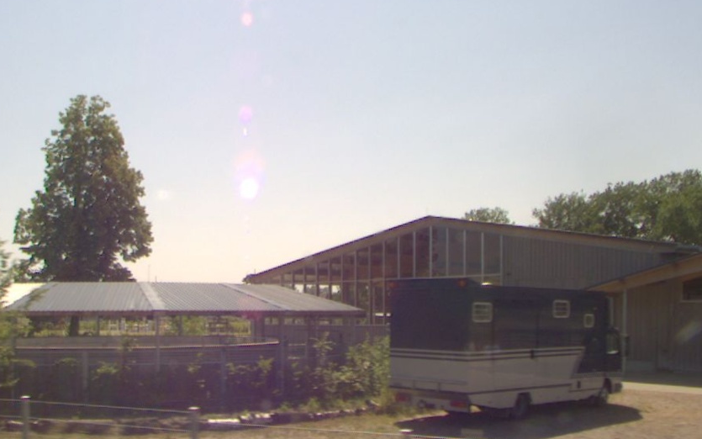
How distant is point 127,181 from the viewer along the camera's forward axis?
4588 centimetres

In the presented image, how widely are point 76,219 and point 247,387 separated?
24.0 m

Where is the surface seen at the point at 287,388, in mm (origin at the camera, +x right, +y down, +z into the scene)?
(-1837, 4701, 23540)

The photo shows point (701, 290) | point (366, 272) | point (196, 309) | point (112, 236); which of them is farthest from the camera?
point (366, 272)

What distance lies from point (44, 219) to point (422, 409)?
27753 mm

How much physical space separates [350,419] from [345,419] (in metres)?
0.14

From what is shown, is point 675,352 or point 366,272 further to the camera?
point 366,272

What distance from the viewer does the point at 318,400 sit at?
23.7 meters

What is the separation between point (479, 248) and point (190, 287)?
29.1m

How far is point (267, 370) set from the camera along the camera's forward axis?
22.9m

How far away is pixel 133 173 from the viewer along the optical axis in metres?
47.1

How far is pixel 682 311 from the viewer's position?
37.6 meters

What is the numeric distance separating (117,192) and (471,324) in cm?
3060

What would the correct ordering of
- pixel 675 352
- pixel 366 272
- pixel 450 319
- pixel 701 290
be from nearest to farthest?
pixel 450 319
pixel 675 352
pixel 701 290
pixel 366 272

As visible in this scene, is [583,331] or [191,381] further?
[583,331]

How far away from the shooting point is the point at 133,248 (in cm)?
4781

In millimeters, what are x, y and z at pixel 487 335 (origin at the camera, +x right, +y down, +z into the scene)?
(3420, 2871, 21499)

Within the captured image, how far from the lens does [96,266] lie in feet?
145

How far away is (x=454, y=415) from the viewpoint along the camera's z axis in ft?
77.7

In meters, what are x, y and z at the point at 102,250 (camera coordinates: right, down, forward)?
(-13.80, 1.54, 44.57)

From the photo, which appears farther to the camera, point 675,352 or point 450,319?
point 675,352

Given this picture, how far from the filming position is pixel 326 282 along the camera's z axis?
52.2 metres

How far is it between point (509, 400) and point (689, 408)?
305 inches
